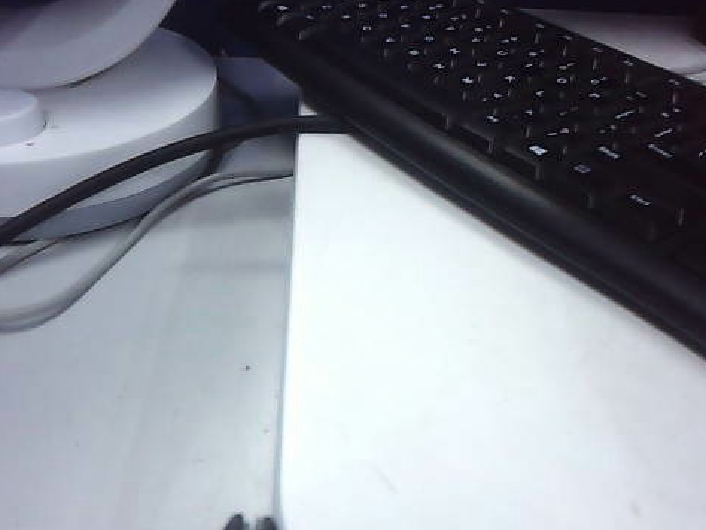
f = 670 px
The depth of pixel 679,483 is 7.1 inches.
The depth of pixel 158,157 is 12.5 inches.
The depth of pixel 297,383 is 7.7 inches.
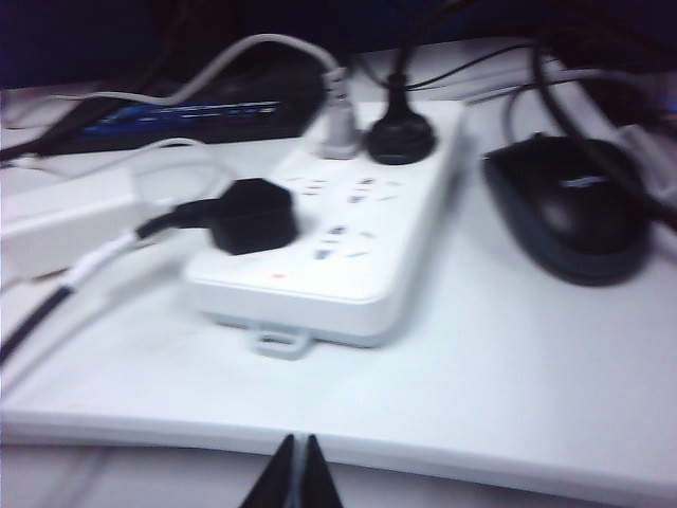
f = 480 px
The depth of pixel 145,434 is 6.7 inches.
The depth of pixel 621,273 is 7.6 inches.
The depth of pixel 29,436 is 7.3 inches.
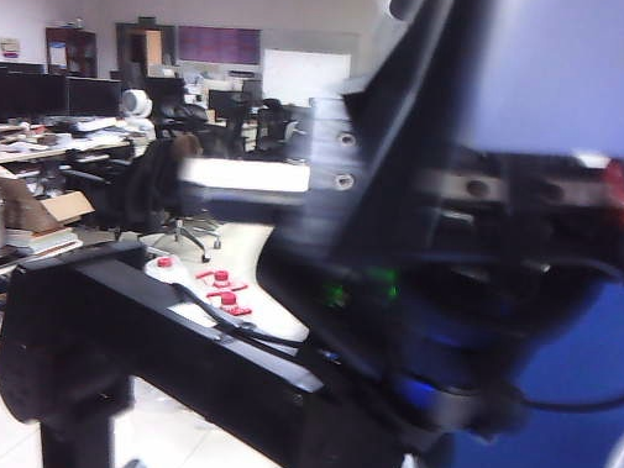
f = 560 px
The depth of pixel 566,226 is 5.5 inches.
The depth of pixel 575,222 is 5.4 inches.
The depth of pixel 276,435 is 9.9 inches.
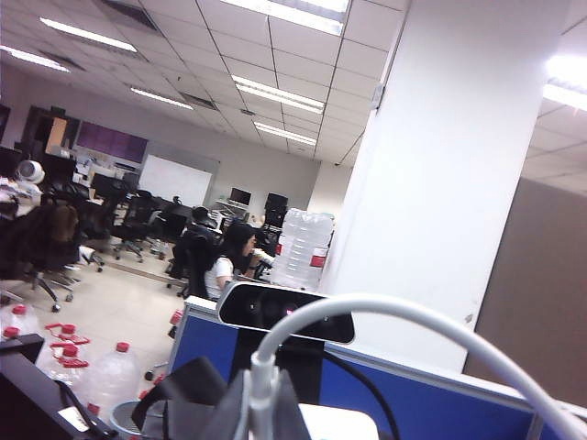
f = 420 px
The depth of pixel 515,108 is 65.4 inches.
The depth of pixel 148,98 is 208.9 inches.
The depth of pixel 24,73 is 212.9 inches.
